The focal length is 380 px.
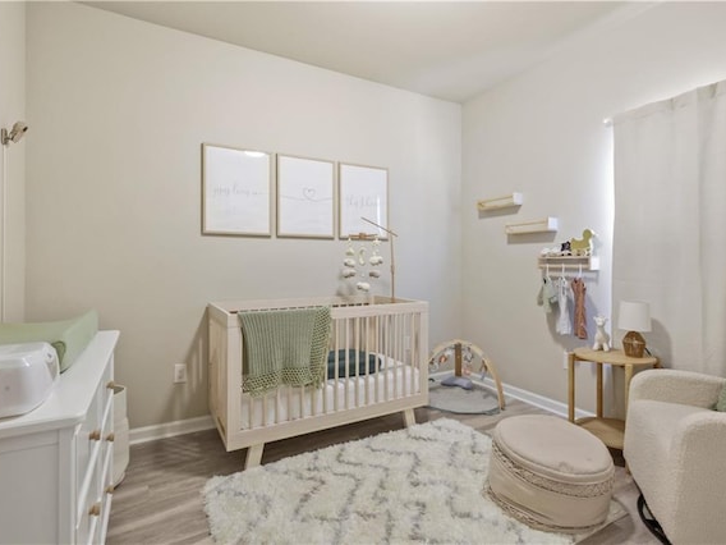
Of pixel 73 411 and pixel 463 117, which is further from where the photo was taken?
pixel 463 117

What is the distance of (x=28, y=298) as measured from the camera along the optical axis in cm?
202

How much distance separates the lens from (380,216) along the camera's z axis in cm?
306

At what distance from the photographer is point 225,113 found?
2.47 metres

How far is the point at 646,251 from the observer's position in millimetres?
2126

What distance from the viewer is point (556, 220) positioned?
268cm

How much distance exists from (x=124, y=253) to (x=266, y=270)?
83cm

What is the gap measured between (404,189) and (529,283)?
1.25 m

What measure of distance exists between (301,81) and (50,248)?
6.16ft

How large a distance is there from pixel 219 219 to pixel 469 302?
221 cm

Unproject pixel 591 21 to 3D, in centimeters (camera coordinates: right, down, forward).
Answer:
(140, -154, 229)

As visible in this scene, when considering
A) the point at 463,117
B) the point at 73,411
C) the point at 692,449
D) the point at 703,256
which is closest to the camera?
the point at 73,411

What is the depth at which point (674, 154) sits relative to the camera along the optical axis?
2.01 metres

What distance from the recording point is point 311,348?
201 centimetres

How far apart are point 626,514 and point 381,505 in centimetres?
104

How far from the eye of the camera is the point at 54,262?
2073 mm

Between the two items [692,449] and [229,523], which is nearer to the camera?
[692,449]

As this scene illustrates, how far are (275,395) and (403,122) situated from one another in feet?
7.89

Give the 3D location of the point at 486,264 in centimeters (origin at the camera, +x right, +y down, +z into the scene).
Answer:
(107, -7, 325)

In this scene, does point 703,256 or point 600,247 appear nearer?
point 703,256

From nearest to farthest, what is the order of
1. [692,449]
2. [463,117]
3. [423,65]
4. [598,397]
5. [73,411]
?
[73,411] < [692,449] < [598,397] < [423,65] < [463,117]

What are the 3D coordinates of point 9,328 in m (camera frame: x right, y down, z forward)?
(-1.20, 0.19, 1.30)

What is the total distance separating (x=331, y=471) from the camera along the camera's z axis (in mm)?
1877
